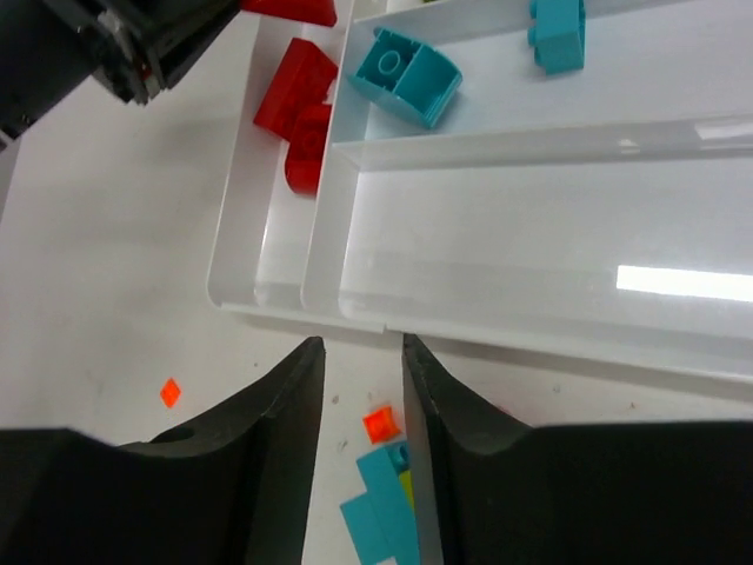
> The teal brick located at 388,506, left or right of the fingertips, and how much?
10 millimetres to the right, approximately.
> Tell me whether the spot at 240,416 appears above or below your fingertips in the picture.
The spot at 240,416 appears below the fingertips in the picture.
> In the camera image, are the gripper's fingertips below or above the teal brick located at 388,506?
In the camera image, the gripper's fingertips are above the teal brick located at 388,506.
